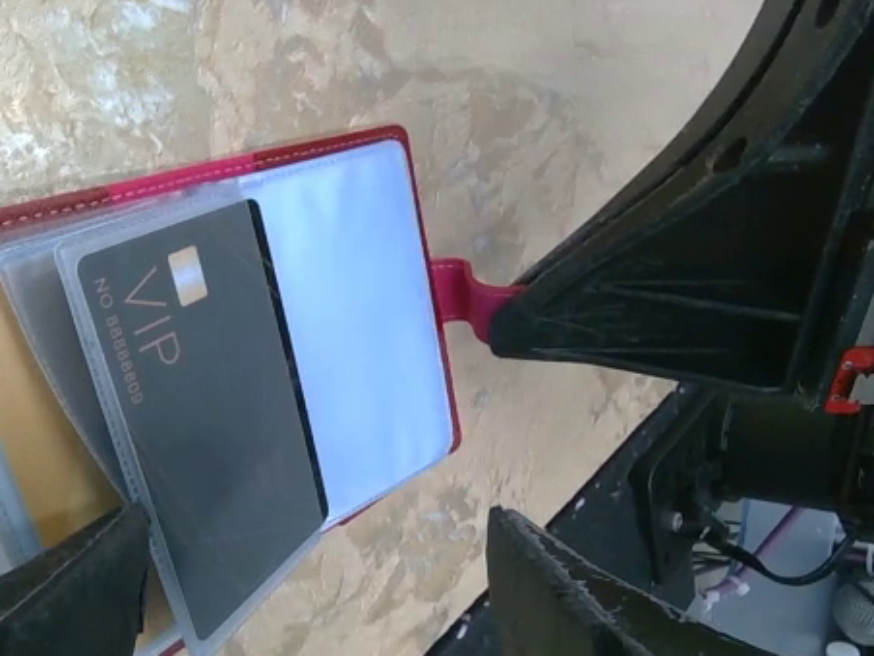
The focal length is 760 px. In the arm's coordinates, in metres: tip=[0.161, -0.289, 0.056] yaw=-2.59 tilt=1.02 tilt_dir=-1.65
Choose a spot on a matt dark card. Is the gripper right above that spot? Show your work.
Matt dark card: pixel (209, 393)
Spot straight below the gripper: (232, 501)
Offset right in the image ~ -0.006 m
Offset up in the image ~ 0.025 m
Image right, in the arm's axes = (cos(yaw), sin(yaw)) = (cos(-2.59), sin(-2.59)) = (-0.852, -0.524)
Image up, in the arm's axes = (-sin(yaw), cos(yaw)) = (0.524, -0.852)
Move = offset right * image right + offset up * image up = -0.006 * (-0.852, -0.524) + 0.025 * (0.524, -0.852) = (0.018, -0.018) m
Goal = tip + move = (0.161, -0.289) + (0.018, -0.018) = (0.179, -0.307) m
Length of the move = sqrt(0.018**2 + (-0.018)**2) = 0.025 m
Lined up (within 0.02 m)? 0.025 >= 0.02, so no
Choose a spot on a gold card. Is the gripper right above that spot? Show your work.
Gold card: pixel (16, 413)
Spot straight below the gripper: (232, 501)
Offset right in the image ~ -0.044 m
Offset up in the image ~ 0.022 m
Image right, in the arm's axes = (cos(yaw), sin(yaw)) = (cos(-2.59), sin(-2.59)) = (-0.852, -0.524)
Image up, in the arm's axes = (-sin(yaw), cos(yaw)) = (0.524, -0.852)
Move = offset right * image right + offset up * image up = -0.044 * (-0.852, -0.524) + 0.022 * (0.524, -0.852) = (0.049, 0.004) m
Goal = tip + move = (0.161, -0.289) + (0.049, 0.004) = (0.210, -0.285) m
Length of the move = sqrt(0.049**2 + 0.004**2) = 0.049 m
Lined up (within 0.02 m)? 0.049 >= 0.02, so no
